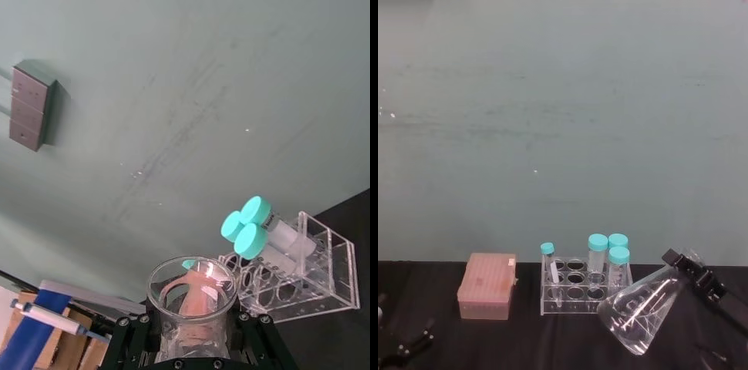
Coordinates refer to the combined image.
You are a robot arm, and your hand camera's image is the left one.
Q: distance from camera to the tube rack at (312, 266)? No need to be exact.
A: 0.30 meters.
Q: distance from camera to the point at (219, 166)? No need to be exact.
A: 0.79 meters.
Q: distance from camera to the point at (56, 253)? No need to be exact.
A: 1.51 meters.
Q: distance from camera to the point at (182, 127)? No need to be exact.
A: 0.73 meters.
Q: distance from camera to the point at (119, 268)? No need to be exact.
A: 1.44 meters.
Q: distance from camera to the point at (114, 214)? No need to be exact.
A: 1.10 meters.
